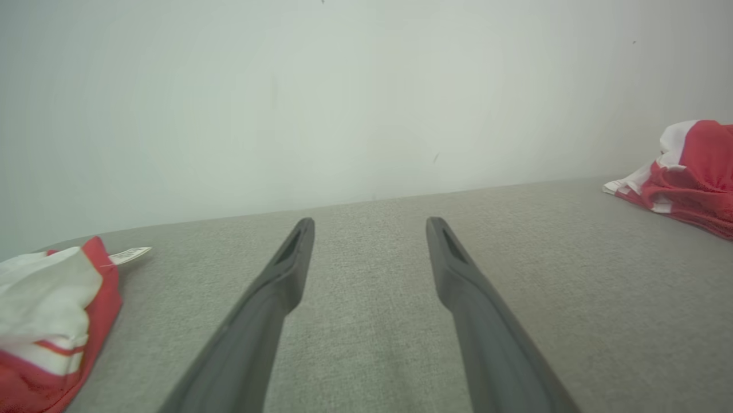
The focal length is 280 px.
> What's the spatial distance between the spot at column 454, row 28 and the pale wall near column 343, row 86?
About 200 mm.
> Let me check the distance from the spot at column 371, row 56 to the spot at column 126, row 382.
About 469 mm.
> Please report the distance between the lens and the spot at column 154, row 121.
About 412 mm.
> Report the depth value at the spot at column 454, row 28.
About 434 mm.
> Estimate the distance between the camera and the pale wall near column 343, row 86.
About 441 mm.
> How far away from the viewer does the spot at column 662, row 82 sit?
About 546 mm.
